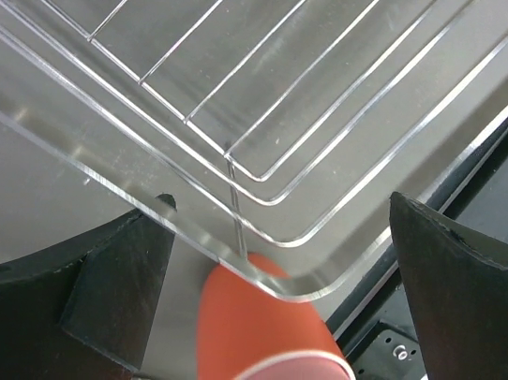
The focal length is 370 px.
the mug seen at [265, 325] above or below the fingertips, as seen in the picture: below
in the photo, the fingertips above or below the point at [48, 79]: below
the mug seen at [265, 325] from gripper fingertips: 8.2 cm
